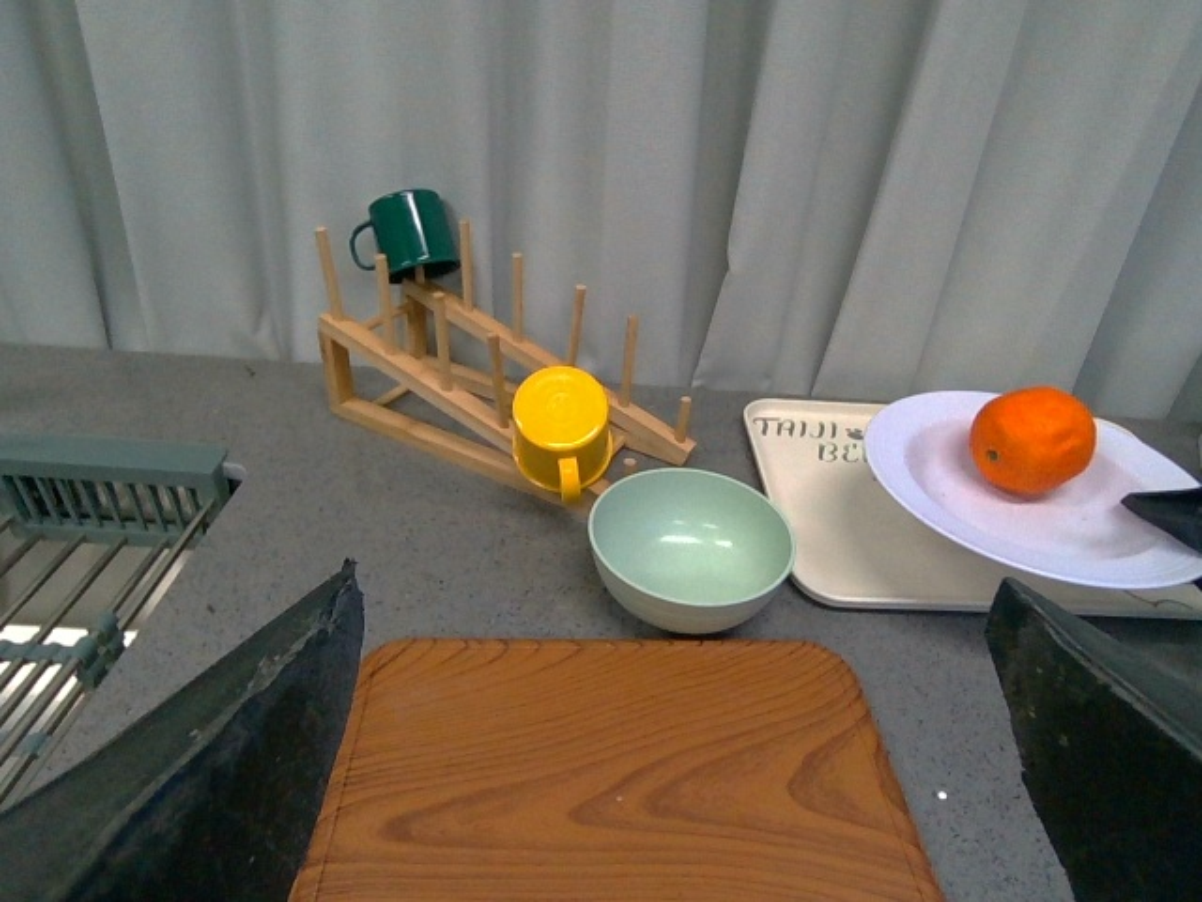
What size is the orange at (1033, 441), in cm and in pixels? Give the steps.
Real size ≈ 7.2 cm
Endpoints: (1010, 394), (1056, 486)
Size in pixels = √((1056 - 1010)² + (486 - 394)²) = 103 px
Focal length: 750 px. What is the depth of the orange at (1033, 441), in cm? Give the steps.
Depth = focal length · real size / size in pixels = 750 · 7.2 / 103 = 52.4 cm
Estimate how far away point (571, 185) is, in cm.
67.5
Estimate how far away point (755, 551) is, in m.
0.523
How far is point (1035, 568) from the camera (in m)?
0.457
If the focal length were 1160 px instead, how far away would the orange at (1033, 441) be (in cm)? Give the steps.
Depth = focal length · real size / size in pixels = 1160 · 7.2 / 103 = 81.1 cm
